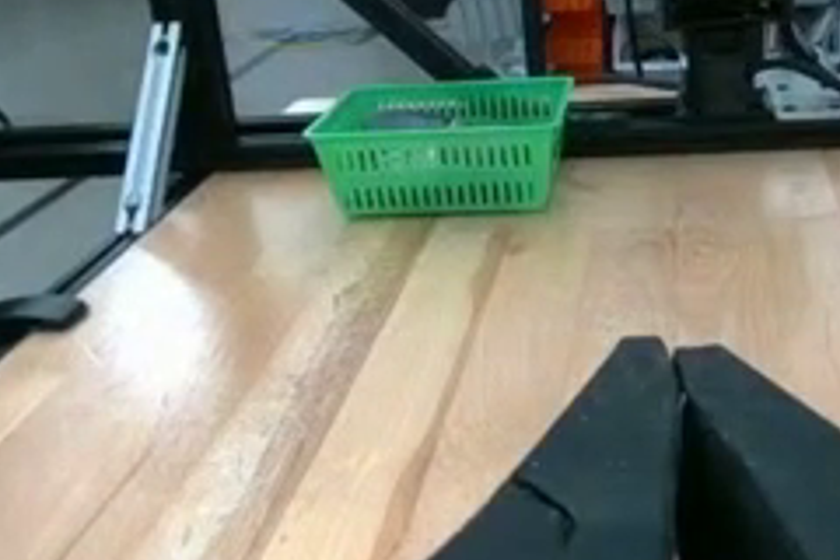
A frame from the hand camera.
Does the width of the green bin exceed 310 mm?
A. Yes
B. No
B
